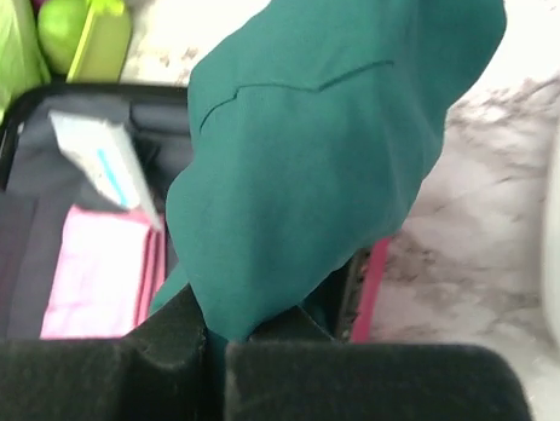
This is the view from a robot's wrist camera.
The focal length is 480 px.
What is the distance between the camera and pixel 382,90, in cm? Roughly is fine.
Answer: About 10 cm.
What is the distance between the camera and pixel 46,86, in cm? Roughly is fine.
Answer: About 46 cm.
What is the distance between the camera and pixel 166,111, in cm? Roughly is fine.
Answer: About 40 cm.
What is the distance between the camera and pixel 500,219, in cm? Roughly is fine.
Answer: About 35 cm.
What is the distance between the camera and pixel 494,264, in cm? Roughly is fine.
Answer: About 35 cm.
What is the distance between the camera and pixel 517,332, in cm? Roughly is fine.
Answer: About 34 cm.
